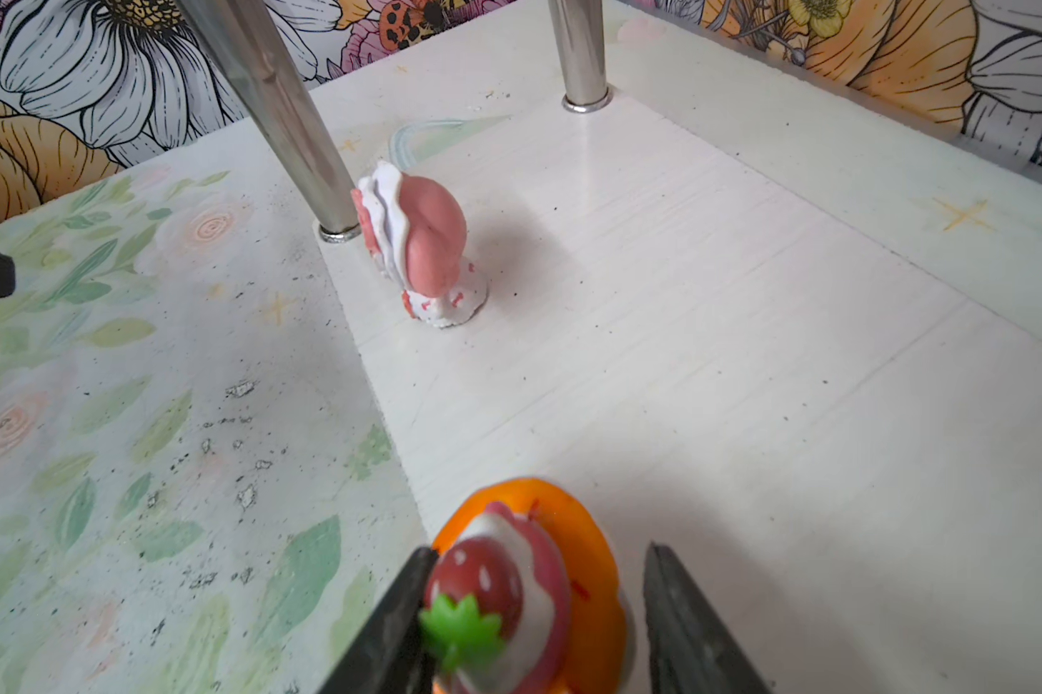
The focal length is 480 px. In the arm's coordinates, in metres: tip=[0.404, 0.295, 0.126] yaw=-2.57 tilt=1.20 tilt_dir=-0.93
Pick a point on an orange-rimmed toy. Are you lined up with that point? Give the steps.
Orange-rimmed toy: at (589, 672)
Where the gripper would land if it went straight down: (535, 575)
Error right in the picture ≈ 0.010 m
Error up in the picture ≈ -0.015 m
Picture right, in the arm's axes = (cos(yaw), sin(yaw)) = (cos(-2.57), sin(-2.57)) = (-0.841, -0.541)
Picture up, in the arm's axes = (-sin(yaw), cos(yaw)) = (0.541, -0.841)
Move = error right × picture right + error up × picture up = 0.010 × (-0.841, -0.541) + (-0.015) × (0.541, -0.841) = (-0.017, 0.007) m
New position = tip + move = (0.404, 0.295) + (-0.017, 0.007) = (0.387, 0.302) m
Distance to move = √((-0.017)² + 0.007²) = 0.018 m
Lined up (within 0.02 m)? 0.018 < 0.02, so yes
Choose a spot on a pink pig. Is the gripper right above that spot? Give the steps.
Pink pig: at (414, 226)
Where the gripper would land if it went straight down: (535, 575)
Error right in the picture ≈ -0.042 m
Error up in the picture ≈ 0.103 m
Picture right, in the arm's axes = (cos(yaw), sin(yaw)) = (cos(-2.57), sin(-2.57)) = (-0.841, -0.541)
Picture up, in the arm's axes = (-sin(yaw), cos(yaw)) = (0.541, -0.841)
Move = error right × picture right + error up × picture up = -0.042 × (-0.841, -0.541) + 0.103 × (0.541, -0.841) = (0.091, -0.064) m
New position = tip + move = (0.404, 0.295) + (0.091, -0.064) = (0.495, 0.231) m
Distance to move = √(0.091² + (-0.064)²) = 0.111 m
Lined up (within 0.02 m)? 0.111 ≥ 0.02, so no
